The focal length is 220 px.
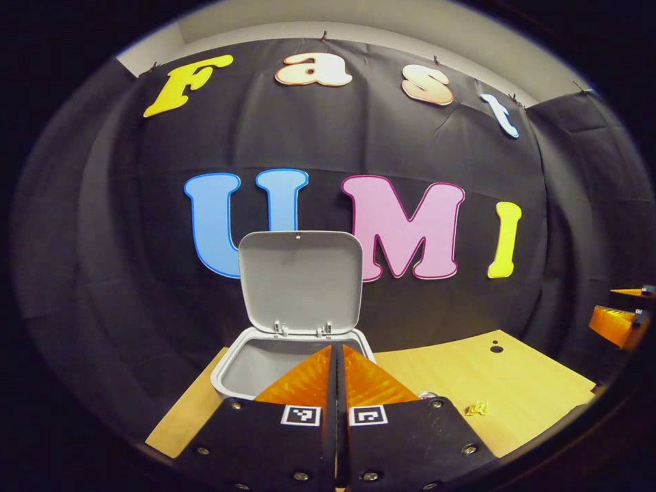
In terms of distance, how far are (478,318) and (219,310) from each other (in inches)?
34.68

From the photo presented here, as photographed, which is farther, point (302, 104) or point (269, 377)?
point (302, 104)

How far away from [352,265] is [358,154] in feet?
1.165

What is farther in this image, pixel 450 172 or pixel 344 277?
pixel 450 172

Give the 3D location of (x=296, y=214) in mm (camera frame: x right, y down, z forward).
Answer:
(-76, -88, 523)

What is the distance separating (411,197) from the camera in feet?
1.753

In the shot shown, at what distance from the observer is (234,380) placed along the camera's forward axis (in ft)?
0.715

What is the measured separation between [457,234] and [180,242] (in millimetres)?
793

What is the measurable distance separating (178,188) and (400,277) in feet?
2.274

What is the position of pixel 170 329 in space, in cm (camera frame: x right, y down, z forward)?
(-55.0, 32.0, 55.7)

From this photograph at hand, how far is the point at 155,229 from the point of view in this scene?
1.644ft

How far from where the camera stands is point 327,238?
320 millimetres

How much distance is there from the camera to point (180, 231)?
50.8 cm

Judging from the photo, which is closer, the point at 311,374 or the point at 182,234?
the point at 311,374

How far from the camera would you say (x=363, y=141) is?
20.06 inches

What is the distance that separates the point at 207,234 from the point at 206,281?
0.154m

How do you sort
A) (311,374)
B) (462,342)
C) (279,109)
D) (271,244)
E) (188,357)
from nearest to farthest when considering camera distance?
(311,374), (271,244), (279,109), (188,357), (462,342)

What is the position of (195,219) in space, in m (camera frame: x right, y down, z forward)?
(-0.354, -0.082, 0.502)

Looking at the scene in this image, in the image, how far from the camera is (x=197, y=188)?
0.490 meters

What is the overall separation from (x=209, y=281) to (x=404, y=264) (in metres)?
0.541

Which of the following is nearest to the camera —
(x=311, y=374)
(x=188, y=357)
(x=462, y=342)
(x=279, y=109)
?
(x=311, y=374)

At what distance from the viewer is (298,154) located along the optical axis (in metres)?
0.505

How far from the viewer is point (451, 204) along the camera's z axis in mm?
541
